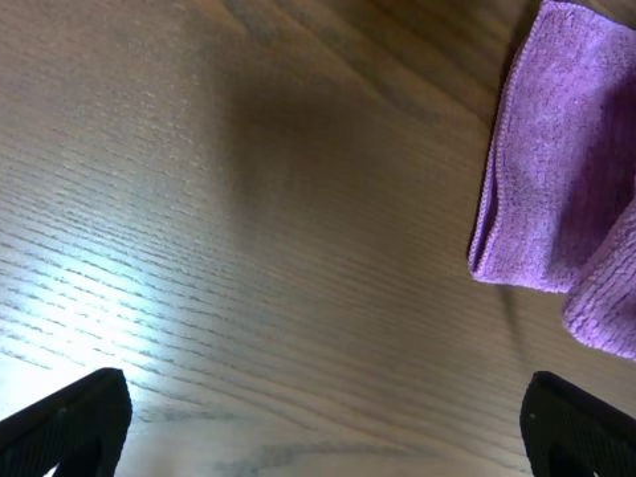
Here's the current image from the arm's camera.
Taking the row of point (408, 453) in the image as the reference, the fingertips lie above it.
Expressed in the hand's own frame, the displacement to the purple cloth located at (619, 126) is 172 mm right, 23 mm up and 178 mm forward.
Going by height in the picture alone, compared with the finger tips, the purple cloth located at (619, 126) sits higher.
